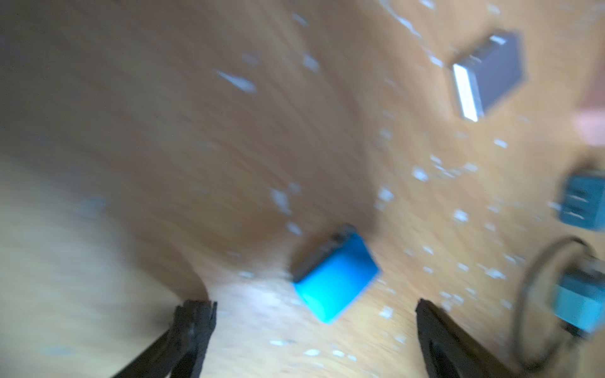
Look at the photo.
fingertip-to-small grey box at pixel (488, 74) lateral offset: 3.7 in right
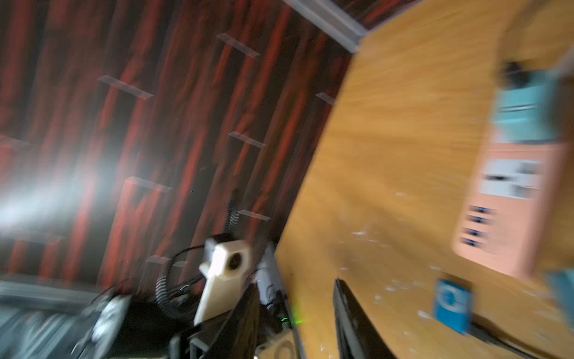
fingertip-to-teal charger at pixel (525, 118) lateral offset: 6.9 in right
